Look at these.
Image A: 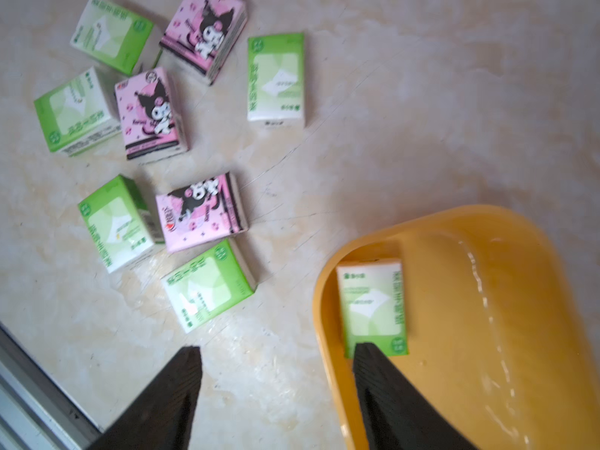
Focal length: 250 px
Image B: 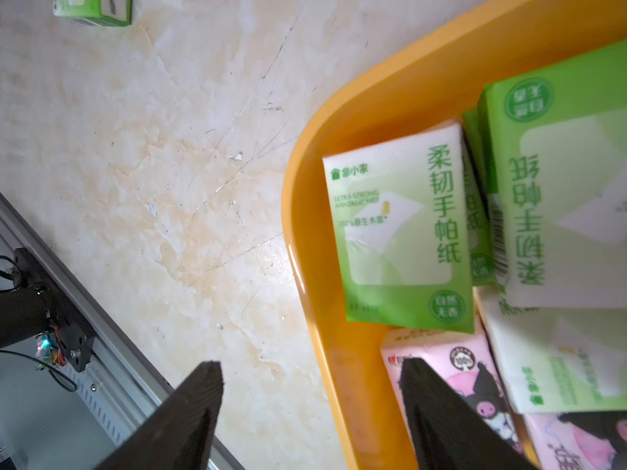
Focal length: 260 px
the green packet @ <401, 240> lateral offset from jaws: 37 mm right
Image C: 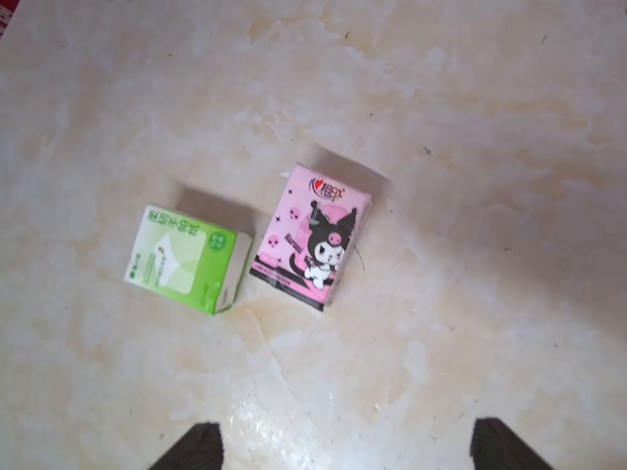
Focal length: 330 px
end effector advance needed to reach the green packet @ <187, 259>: 128 mm
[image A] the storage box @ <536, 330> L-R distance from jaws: 193 mm right
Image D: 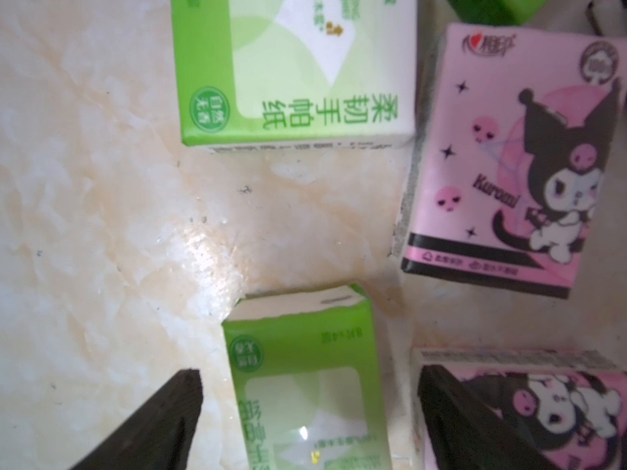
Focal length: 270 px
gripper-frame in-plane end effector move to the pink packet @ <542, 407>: 82 mm right, 3 mm down
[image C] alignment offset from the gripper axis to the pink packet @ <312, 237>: 18 mm left, 14 mm up
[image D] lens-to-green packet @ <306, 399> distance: 91 mm
